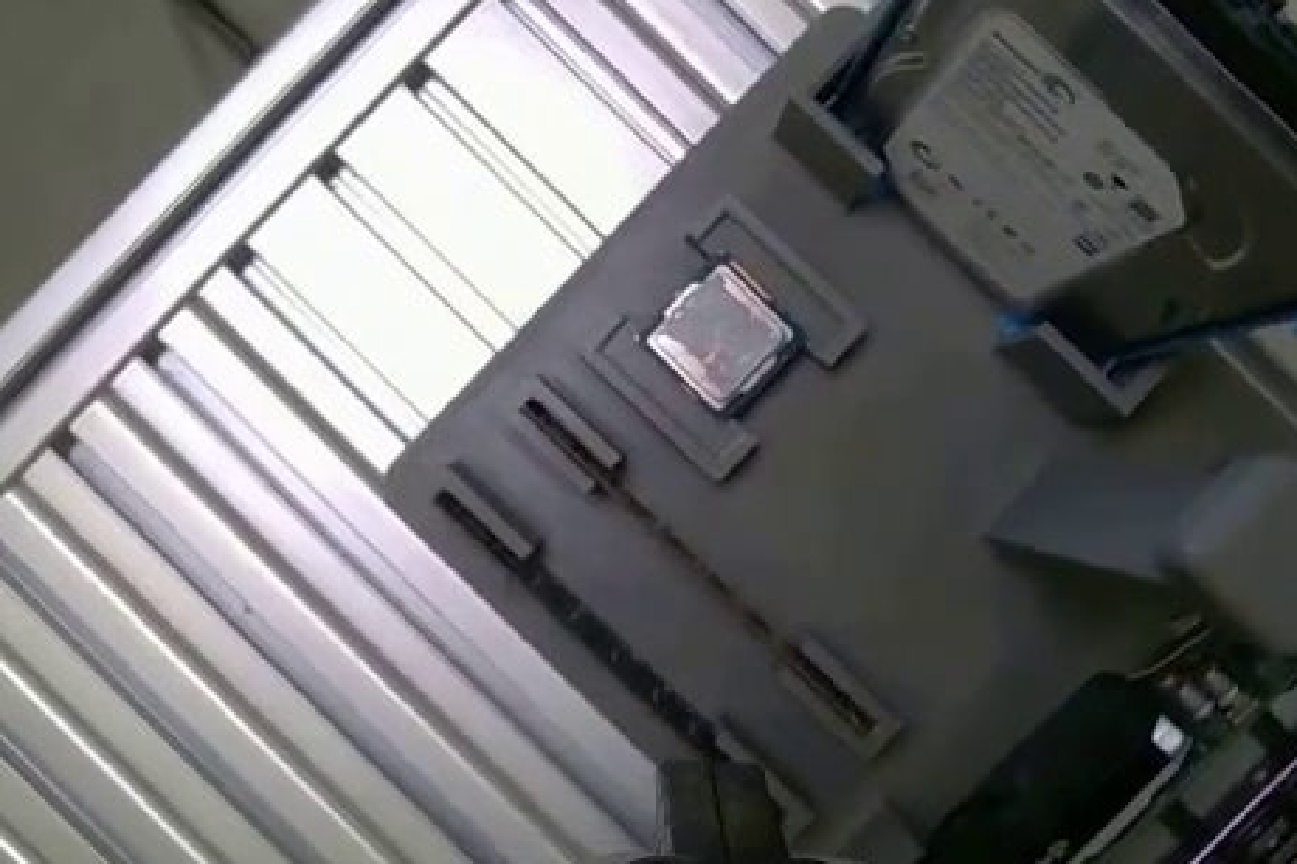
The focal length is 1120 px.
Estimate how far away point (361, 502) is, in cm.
34.1
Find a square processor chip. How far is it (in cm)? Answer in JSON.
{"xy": [721, 336], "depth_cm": 32.2}
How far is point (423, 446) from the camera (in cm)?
33.4
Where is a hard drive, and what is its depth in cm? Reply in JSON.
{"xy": [1146, 161], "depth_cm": 21.9}
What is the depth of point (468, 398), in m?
0.33
